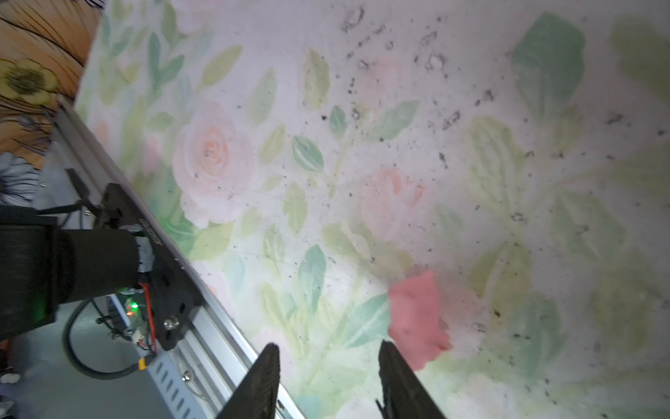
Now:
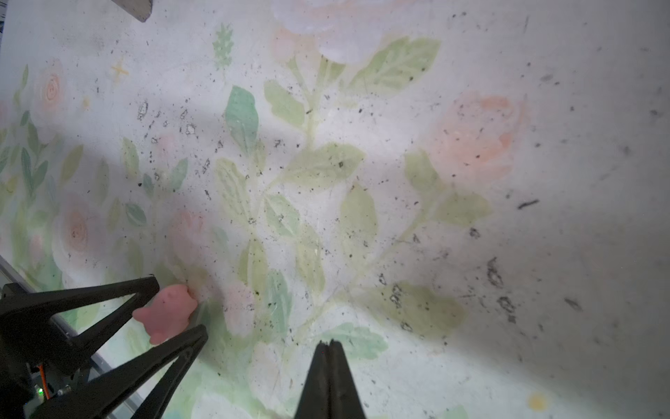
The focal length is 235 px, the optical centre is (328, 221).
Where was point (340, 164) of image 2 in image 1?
out of view
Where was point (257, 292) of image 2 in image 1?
[496, 313]
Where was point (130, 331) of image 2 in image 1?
[266, 288]
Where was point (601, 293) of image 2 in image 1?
out of view
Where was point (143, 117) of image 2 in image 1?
[351, 28]
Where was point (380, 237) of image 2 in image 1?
out of view
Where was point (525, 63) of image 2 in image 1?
out of view
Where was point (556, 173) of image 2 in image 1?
out of view
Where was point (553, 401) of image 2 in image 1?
out of view
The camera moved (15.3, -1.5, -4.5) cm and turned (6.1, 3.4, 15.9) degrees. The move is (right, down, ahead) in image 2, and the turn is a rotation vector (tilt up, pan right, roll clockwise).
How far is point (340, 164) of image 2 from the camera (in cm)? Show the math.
Same point in image 1: out of view, so can't triangulate
Estimated depth ≈ 15.5 cm
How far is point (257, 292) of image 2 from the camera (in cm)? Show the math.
Same point in image 1: (496, 313)
Lens distortion: small
With the camera's turn undone = (496, 313) rotated by (-6.1, -3.4, -15.9) degrees = (503, 290)
Parallax in x = 503 - 257 = 246 px
Pixels from centre = 503 - 328 = 175 px
Depth = (focal length * move right - pixels from centre * move ahead) / parallax = (235 * 15.3 - 175 * (-4.5)) / 246 = (3595.5 - (-787.5)) / 246 = 4383 / 246 = 17.8 cm
